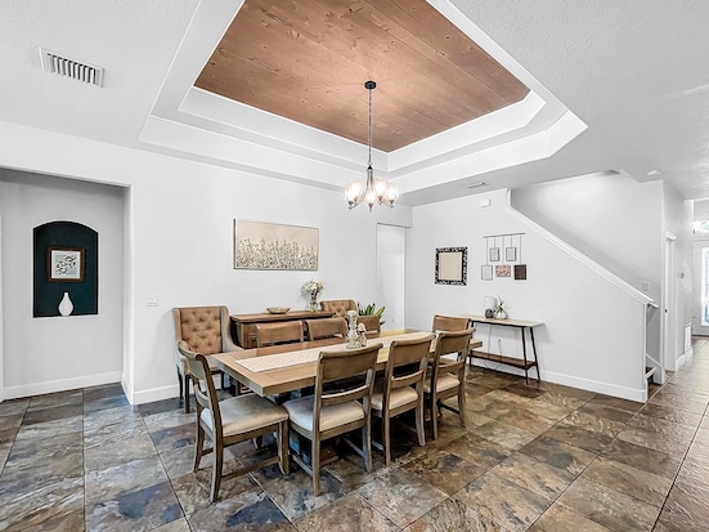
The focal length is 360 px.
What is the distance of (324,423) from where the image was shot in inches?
94.3

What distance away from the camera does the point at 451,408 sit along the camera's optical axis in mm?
3573

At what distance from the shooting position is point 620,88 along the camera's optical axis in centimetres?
248

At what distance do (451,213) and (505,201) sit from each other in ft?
3.29

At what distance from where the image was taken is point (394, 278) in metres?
7.42

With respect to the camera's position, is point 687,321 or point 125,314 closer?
point 125,314

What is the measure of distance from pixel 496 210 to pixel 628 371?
2743 millimetres

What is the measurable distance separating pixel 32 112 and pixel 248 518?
12.0ft

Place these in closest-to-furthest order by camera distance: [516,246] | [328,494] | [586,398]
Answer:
[328,494]
[586,398]
[516,246]

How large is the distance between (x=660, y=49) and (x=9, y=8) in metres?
3.61

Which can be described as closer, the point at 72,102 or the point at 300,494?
the point at 300,494

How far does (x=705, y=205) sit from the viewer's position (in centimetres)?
788

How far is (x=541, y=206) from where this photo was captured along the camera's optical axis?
233 inches

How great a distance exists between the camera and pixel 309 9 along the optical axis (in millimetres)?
2531

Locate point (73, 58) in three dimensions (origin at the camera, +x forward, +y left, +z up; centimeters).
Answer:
(243, 180, 133)

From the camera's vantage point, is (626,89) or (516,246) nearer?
(626,89)

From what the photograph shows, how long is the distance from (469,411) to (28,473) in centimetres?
371

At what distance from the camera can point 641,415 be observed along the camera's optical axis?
354cm

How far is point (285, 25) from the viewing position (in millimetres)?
2699

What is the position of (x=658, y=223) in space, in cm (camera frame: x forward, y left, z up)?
(470, -414, 57)

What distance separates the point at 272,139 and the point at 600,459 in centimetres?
460

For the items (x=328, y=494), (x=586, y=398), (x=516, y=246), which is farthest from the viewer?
(x=516, y=246)

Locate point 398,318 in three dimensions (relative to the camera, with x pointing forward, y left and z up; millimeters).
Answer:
(7230, -910, -1084)
